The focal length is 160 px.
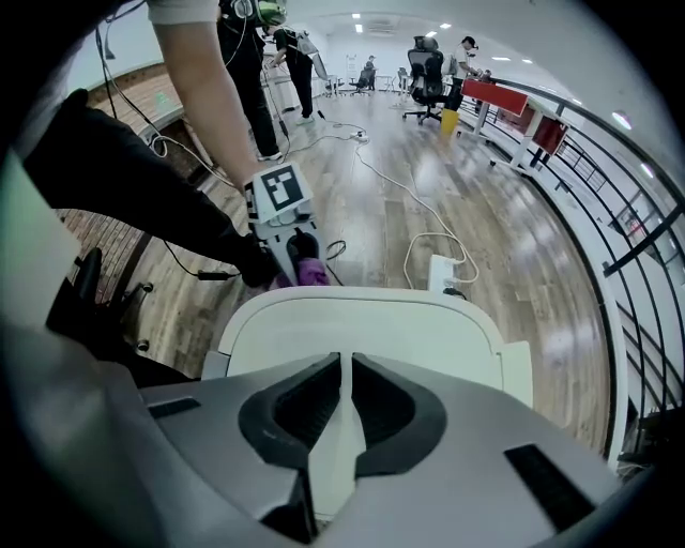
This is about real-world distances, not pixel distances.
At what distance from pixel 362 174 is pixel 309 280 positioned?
97.1cm

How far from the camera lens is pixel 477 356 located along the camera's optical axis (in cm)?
11.5

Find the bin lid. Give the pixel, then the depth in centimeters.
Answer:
(364, 326), 13.3 centimeters

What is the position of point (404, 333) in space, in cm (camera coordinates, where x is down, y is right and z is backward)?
(4.8, 4.9, -12.8)

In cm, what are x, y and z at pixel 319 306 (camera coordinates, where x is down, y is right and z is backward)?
(2.8, -2.4, -14.5)

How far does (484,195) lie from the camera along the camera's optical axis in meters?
0.819

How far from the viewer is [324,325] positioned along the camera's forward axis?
5.39 inches

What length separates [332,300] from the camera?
0.147m

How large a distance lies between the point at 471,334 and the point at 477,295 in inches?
22.36

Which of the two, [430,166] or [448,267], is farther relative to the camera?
[430,166]

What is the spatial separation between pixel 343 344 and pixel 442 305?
0.318ft

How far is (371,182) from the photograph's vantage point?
2.928 ft

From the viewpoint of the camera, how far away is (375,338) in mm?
129

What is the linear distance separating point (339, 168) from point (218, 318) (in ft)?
3.719

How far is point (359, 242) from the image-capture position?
0.677 m

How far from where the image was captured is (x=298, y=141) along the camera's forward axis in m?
1.379

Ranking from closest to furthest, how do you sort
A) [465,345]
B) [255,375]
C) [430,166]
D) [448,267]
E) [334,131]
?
[255,375] < [465,345] < [448,267] < [430,166] < [334,131]
